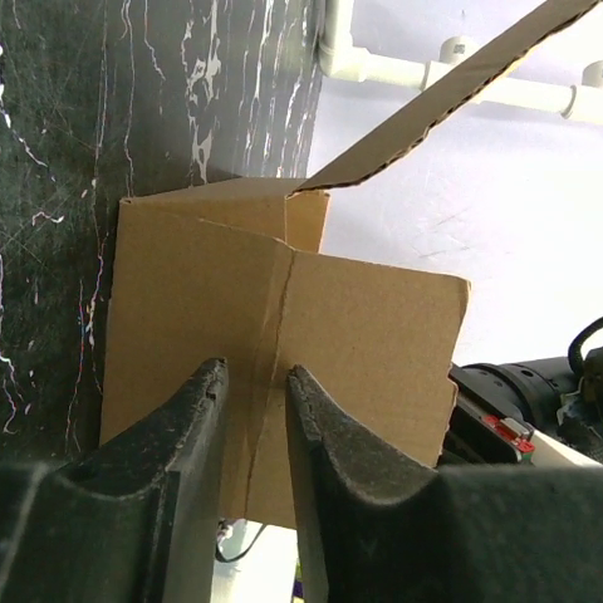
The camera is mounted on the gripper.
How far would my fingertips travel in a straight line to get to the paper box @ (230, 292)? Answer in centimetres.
2.3
